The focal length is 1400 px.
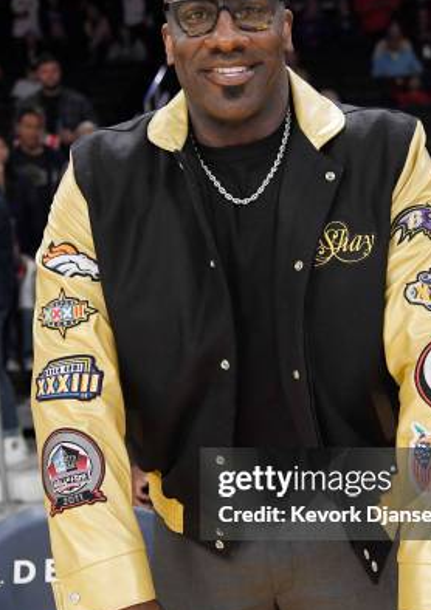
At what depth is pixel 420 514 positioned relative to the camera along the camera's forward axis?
2.00 metres

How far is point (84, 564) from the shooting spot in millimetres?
1967

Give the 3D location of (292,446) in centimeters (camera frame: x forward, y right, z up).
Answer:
(213, 12, -22)

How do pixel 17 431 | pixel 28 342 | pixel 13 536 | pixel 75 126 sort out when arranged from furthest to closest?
pixel 75 126
pixel 28 342
pixel 17 431
pixel 13 536

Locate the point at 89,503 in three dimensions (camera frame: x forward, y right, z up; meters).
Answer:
(2.00, -0.18, -0.29)

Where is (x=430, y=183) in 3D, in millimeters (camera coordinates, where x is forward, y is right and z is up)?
(2139, 329, 186)

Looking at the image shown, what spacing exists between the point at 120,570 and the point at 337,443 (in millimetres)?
394

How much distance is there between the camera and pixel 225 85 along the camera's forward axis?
2.09 m

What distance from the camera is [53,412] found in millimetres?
2049

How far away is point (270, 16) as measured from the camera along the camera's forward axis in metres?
2.11

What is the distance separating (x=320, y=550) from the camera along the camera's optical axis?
2086 millimetres

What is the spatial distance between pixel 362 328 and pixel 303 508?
29 cm

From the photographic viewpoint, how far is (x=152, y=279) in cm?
212

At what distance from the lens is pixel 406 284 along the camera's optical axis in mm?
2070

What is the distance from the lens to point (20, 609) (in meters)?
3.51

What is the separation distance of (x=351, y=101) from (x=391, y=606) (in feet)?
40.2

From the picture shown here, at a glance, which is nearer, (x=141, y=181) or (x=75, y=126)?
(x=141, y=181)

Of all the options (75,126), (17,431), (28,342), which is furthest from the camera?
(75,126)

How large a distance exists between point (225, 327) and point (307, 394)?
157 mm

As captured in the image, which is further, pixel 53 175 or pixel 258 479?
pixel 53 175

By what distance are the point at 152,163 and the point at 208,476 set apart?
0.49 meters

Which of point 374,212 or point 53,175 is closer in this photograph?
point 374,212

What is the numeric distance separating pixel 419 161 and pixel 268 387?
1.38 feet
